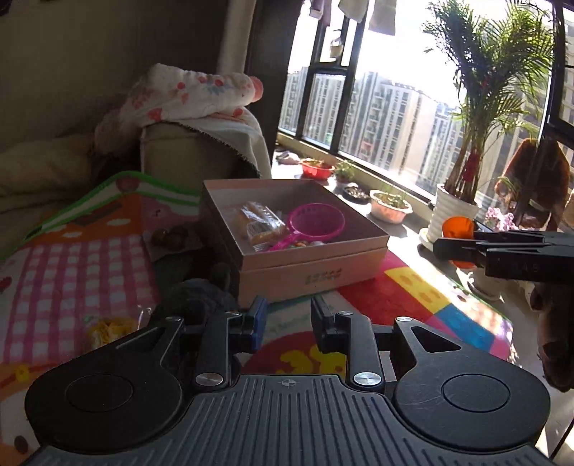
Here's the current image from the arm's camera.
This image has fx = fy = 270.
(1) For this image, is the surface at column 353, row 14 less than 0.7 m away from the camera? (yes/no)
Solution: No.
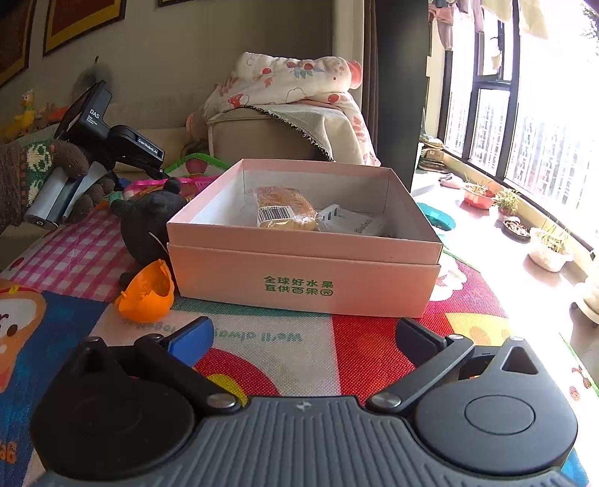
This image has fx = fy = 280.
(2) For this image, is the surface at column 518, row 220 less than 0.68 m away from the camera? (yes/no)
Solution: No.
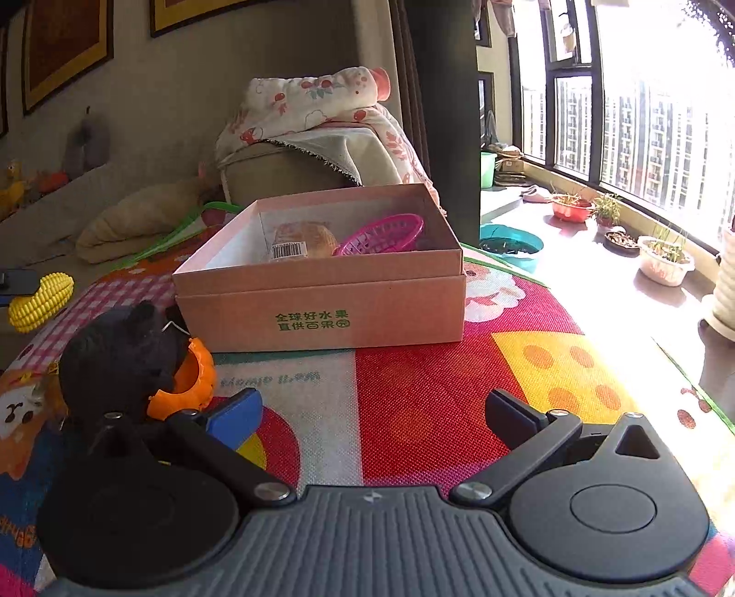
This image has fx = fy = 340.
(3) For this image, is the surface at column 330, row 480 less than 0.3 m away from the camera? (yes/no)
Solution: Yes.
